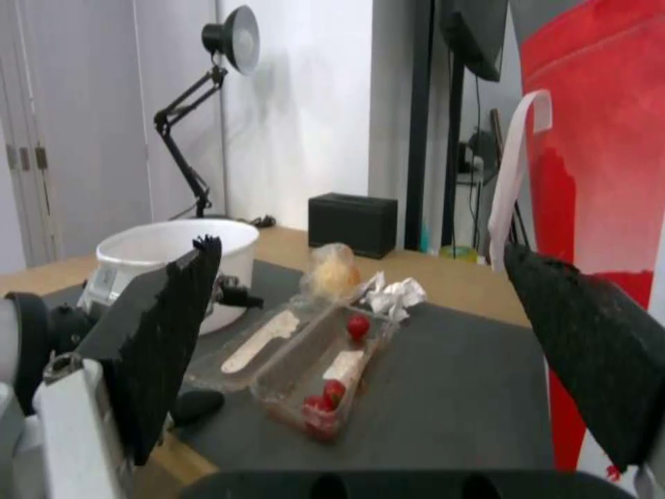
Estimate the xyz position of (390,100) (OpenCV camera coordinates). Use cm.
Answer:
(16.5, -32.6, 98.4)

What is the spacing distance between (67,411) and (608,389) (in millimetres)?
116

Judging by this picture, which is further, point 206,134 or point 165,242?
point 206,134

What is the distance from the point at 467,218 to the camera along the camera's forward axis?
6.524 ft

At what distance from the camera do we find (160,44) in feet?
3.922

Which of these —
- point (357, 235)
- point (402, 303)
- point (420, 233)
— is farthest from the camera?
point (420, 233)

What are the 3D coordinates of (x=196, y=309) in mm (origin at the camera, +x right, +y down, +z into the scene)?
(-44, 14, 107)

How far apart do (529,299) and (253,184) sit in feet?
3.605

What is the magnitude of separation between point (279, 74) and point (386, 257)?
0.532 metres

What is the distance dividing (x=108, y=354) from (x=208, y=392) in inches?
13.36

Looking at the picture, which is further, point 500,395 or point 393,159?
point 393,159

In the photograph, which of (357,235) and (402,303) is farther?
(357,235)

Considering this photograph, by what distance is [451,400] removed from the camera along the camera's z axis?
16.15 inches

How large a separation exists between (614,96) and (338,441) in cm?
31.3

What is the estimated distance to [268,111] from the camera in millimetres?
1056

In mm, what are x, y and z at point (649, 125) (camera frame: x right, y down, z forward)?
(173, -51, 184)

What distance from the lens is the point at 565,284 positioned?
0.309ft

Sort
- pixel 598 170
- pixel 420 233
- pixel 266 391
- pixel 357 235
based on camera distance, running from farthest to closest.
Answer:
pixel 420 233
pixel 357 235
pixel 266 391
pixel 598 170

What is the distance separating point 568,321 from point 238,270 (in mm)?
455

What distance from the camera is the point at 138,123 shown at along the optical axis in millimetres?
1281

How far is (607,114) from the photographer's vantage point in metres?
0.200

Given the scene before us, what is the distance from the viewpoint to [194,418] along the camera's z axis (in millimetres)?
360

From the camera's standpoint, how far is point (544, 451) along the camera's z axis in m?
0.344
